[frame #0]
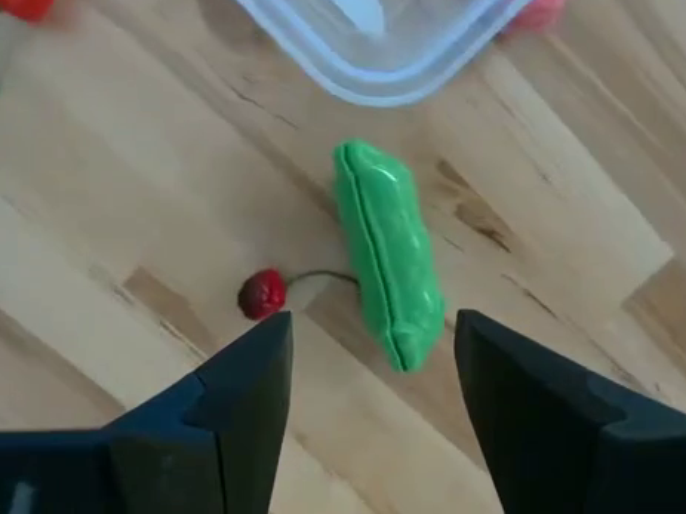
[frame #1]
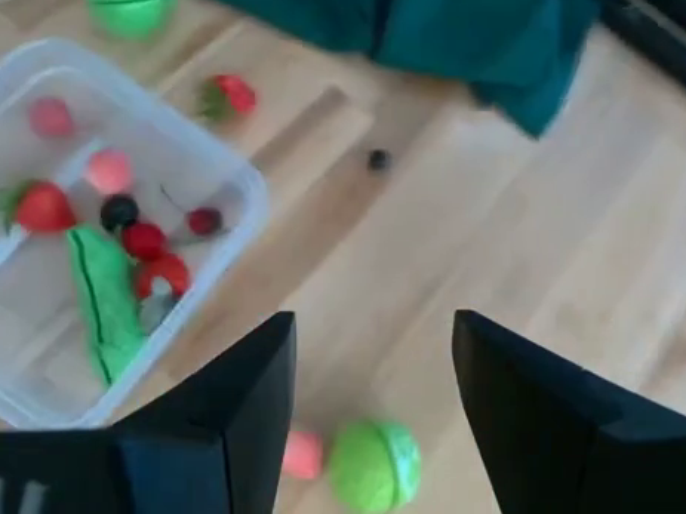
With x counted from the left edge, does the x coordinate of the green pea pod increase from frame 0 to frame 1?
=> no
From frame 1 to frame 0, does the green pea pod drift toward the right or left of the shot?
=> right
